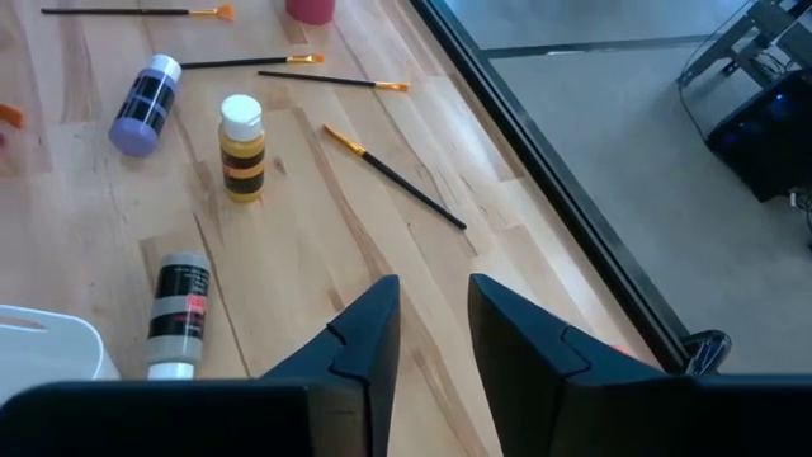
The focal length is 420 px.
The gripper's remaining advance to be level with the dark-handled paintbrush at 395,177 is 32 cm.
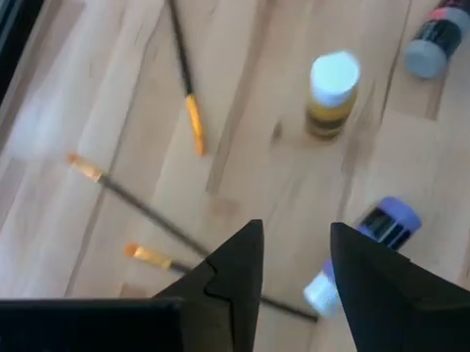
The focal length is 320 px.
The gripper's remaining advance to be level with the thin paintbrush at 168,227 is 15 cm.
